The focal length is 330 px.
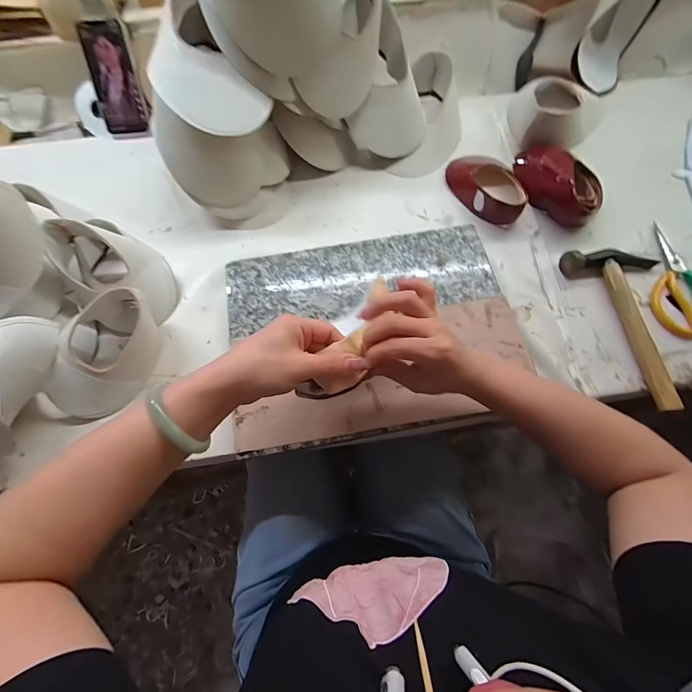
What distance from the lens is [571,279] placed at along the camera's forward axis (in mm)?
492

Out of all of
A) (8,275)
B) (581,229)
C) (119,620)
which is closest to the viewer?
(8,275)

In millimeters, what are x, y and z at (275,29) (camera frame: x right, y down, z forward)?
(-89, -399, 414)

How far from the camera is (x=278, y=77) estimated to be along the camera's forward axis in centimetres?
45.8

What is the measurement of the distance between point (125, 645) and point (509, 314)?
1.275m

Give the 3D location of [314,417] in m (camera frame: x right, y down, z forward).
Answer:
(-0.038, 0.086, 0.395)

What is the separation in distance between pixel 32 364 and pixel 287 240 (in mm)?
360

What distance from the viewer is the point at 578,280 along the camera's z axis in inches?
19.44

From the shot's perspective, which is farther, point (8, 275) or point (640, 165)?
point (640, 165)

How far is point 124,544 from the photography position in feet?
3.249

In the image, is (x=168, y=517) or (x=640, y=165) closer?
(x=640, y=165)

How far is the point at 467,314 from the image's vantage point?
44.5cm

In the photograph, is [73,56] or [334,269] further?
[73,56]

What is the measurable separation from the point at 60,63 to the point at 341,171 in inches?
21.82

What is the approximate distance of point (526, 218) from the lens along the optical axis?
533 mm

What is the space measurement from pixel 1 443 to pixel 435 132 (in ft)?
2.514

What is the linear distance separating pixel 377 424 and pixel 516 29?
0.840m

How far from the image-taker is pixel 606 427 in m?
0.299

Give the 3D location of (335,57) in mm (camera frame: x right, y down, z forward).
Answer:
(-15, -404, 461)

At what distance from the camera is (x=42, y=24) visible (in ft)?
1.972

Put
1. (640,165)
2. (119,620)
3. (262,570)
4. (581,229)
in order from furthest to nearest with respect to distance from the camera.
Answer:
(119,620), (640,165), (581,229), (262,570)

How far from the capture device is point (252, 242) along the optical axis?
1.733 feet

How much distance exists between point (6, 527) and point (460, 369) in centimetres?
34.3
